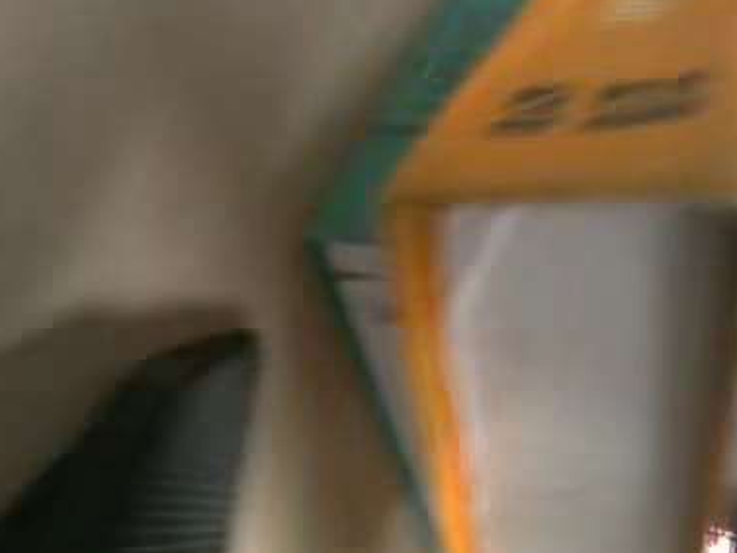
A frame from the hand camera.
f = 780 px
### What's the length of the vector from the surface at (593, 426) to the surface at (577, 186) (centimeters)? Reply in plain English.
The surface at (593, 426) and the surface at (577, 186) are 3.5 centimeters apart.

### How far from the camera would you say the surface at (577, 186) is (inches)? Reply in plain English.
Looking through the camera, the surface at (577, 186) is about 3.0 inches away.

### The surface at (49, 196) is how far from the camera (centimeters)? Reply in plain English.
The surface at (49, 196) sits 7.3 centimeters from the camera.

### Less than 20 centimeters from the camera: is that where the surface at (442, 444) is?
Yes

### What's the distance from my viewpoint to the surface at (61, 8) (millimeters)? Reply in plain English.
Looking through the camera, the surface at (61, 8) is about 72 millimeters away.

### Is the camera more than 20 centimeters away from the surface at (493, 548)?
No

